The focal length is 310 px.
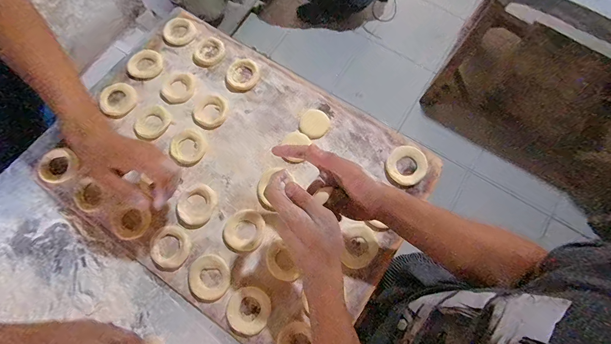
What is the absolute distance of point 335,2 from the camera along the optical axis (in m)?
1.62

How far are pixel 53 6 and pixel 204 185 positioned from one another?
1.54m

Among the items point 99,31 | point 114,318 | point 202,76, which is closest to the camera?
point 114,318

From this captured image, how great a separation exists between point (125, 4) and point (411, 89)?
5.390 feet

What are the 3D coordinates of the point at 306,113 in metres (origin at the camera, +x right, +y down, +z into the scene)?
(0.001, -0.109, 0.567)

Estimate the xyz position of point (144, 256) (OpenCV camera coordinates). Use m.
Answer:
(-0.266, 0.139, 0.506)

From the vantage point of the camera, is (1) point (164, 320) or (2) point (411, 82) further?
(2) point (411, 82)

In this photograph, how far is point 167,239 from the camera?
1.673 feet

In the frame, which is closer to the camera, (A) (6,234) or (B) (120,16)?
(A) (6,234)

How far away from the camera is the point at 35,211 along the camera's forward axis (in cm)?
53.7

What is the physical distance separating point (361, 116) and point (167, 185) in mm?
346

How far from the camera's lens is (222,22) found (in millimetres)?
1644

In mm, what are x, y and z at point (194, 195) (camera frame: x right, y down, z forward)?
(-192, 40, 529)

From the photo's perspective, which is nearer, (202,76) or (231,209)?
(231,209)

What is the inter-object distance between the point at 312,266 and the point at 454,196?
4.834ft

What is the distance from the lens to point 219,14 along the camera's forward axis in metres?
1.61

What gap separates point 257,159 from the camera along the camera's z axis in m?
0.55

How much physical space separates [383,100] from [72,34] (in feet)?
5.67

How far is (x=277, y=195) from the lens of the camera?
1.218ft

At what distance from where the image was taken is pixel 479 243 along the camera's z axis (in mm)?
391

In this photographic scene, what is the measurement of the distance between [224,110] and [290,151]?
8.61 inches

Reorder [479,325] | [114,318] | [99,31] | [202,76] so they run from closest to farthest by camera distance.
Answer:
[479,325] < [114,318] < [202,76] < [99,31]

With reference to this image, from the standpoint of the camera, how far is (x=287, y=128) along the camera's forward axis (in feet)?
1.84
